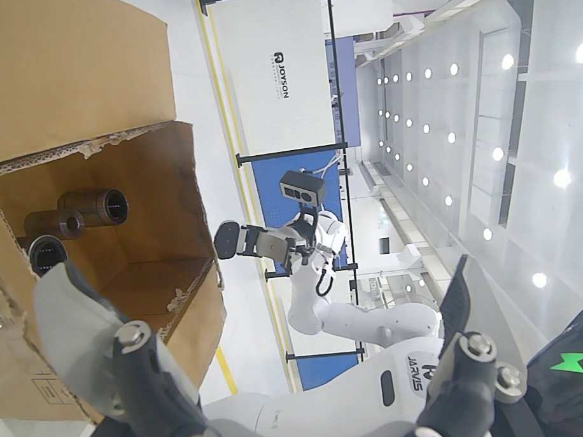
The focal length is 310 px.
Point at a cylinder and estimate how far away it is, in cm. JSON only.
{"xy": [105, 205], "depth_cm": 39.9}
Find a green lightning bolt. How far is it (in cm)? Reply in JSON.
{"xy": [569, 364], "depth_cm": 44.8}
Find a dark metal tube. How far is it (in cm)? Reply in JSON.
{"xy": [46, 252], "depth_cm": 30.6}
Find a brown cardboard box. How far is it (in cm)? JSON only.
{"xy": [60, 81], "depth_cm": 21.7}
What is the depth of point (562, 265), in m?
4.765
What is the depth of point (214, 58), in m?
2.648
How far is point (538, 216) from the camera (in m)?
5.093
